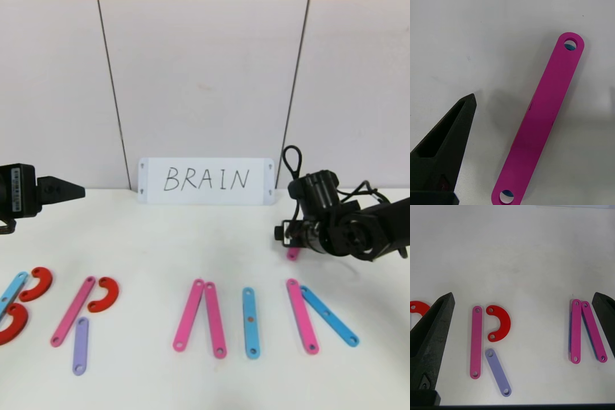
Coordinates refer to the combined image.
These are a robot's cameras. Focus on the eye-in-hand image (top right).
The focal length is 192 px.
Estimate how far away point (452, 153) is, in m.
0.09
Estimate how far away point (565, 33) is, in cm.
14.2
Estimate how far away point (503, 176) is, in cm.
12.6
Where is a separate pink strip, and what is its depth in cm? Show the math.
Location: (539, 120)
Edge pixels: (524, 115), (552, 127)
Apparent span = √((552 − 524)² + (127 − 115)²) = 30 px
Physical span ≈ 2.0 cm
Distance = focal length × physical span ÷ apparent span = 192 × 2.0 ÷ 30 = 12.8 cm
